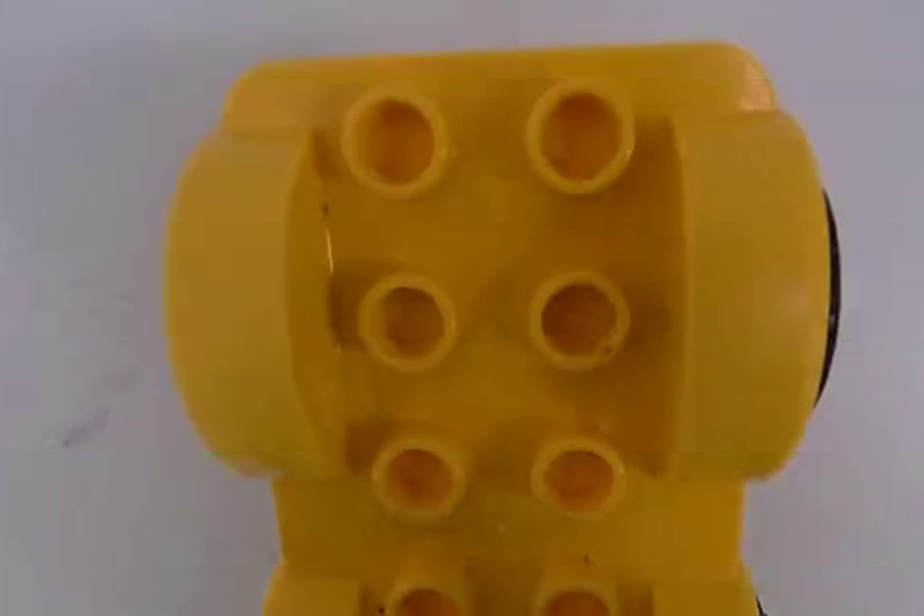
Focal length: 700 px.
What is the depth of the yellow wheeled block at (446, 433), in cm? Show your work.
Actual span ≈ 5.6 cm
Edge pixels: (199, 433), (801, 433)
Span in the image = 801 − 199 = 602 px
Distance = focal length × actual span ÷ span in the image = 700 × 5.6 ÷ 602 = 6.5 cm
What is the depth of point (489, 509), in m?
0.075
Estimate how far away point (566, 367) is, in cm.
6.6
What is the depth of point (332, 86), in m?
0.067
